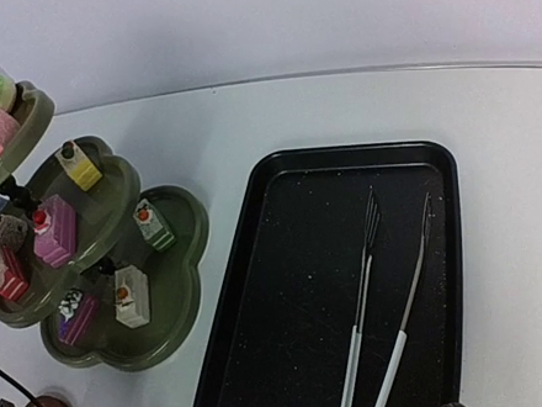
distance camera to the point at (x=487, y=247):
38.6 cm.
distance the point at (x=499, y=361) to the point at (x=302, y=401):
18.5 cm.
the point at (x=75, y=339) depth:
47.9 cm.
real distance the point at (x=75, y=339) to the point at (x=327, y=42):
53.7 cm.
